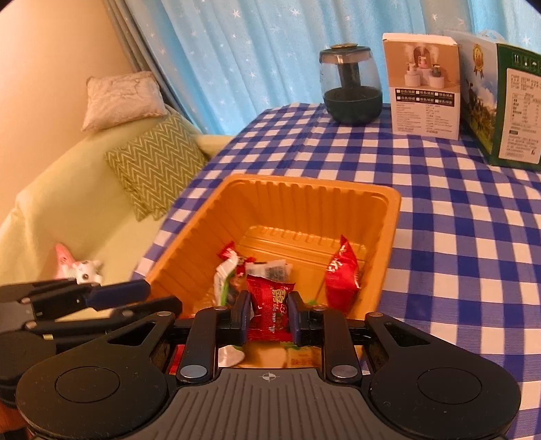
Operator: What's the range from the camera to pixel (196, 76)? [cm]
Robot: 104.9
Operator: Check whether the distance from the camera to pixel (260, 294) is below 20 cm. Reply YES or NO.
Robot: YES
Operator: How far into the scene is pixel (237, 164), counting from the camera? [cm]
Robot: 48.1
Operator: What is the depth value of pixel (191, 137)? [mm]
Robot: 1175
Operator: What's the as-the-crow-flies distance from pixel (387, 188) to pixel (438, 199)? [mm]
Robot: 111
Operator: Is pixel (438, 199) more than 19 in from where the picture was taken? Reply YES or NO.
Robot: NO
